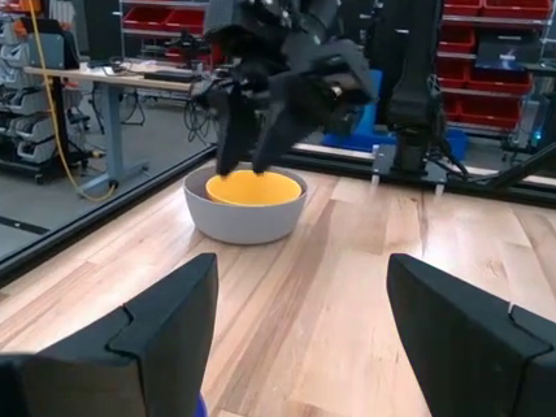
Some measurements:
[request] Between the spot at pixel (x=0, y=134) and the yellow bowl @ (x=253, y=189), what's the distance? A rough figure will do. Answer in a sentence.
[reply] As the crow flies, the spot at pixel (x=0, y=134) to the yellow bowl @ (x=253, y=189) is 3166 mm.
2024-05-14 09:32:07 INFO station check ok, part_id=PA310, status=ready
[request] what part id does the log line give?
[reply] it's PA310
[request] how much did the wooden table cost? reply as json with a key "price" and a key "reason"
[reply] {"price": null, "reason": "can't tell the price from a photo"}
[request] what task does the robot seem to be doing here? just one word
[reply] stacking
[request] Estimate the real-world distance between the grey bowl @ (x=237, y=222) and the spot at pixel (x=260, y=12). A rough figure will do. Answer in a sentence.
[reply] The distance of the grey bowl @ (x=237, y=222) from the spot at pixel (x=260, y=12) is about 250 mm.
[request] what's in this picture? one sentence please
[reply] a black robot gripper reaches down to a yellow bowl sitting inside a grey bowl on a wooden tabletop, with another gripper's dark fingers in the foreground and workshop shelves behind.
